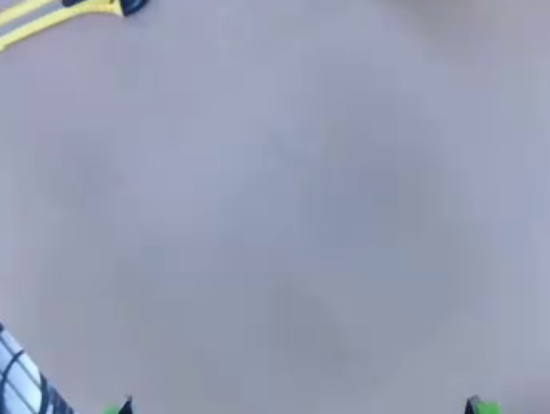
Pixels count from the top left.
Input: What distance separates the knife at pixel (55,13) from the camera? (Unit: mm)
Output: Roughly 338 millimeters
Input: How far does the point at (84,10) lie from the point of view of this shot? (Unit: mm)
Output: Roughly 336 millimeters
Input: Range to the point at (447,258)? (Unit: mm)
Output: Roughly 336 millimeters
